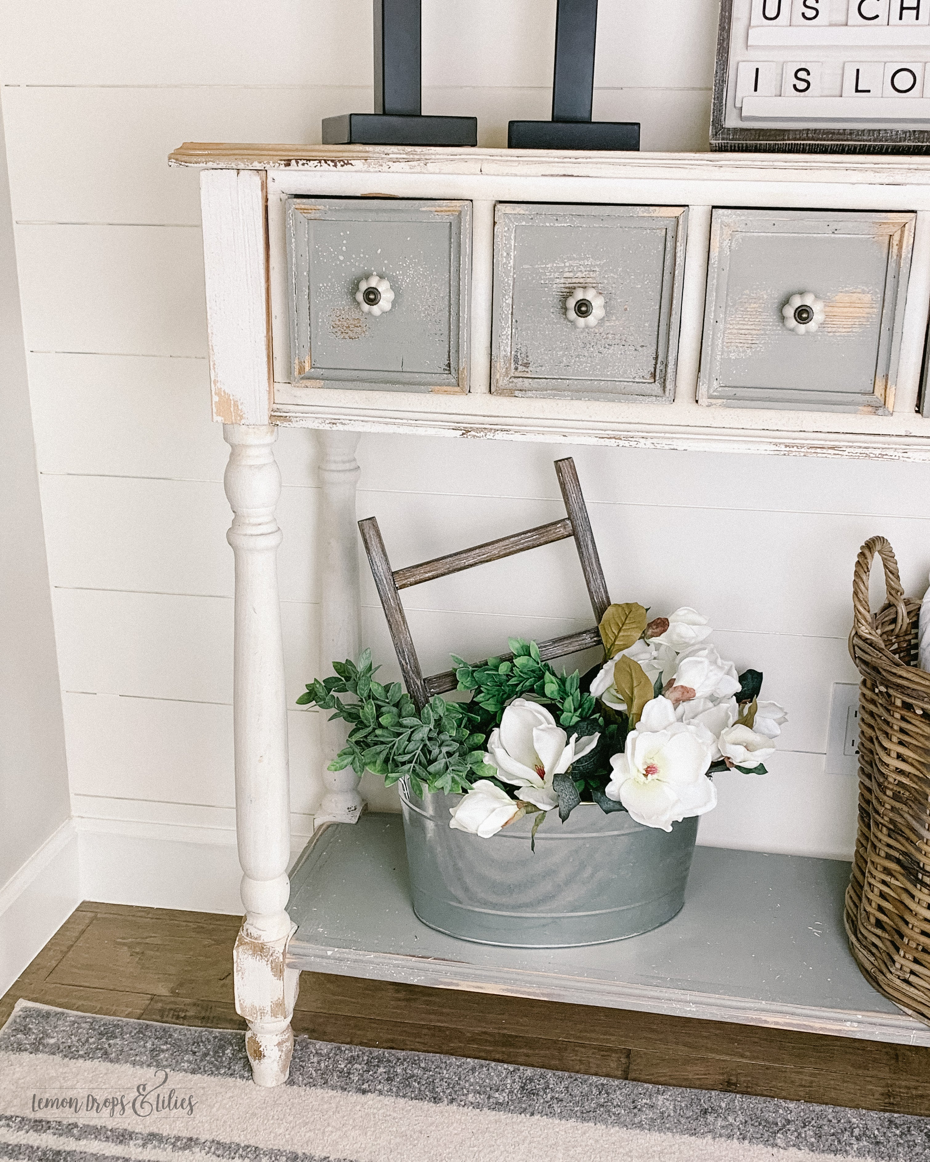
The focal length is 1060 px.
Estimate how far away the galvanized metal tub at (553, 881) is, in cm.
116.5
